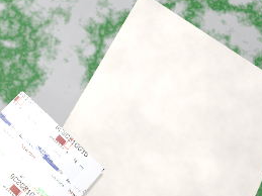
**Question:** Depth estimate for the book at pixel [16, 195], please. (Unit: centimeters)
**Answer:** 40.6

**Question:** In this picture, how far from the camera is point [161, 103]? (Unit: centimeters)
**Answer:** 48.0

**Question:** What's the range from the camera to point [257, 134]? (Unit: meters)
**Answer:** 0.511

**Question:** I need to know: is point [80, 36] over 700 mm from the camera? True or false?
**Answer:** False.

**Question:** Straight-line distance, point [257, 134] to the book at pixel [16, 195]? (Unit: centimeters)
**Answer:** 28.4

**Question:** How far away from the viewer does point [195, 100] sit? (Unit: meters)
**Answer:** 0.493

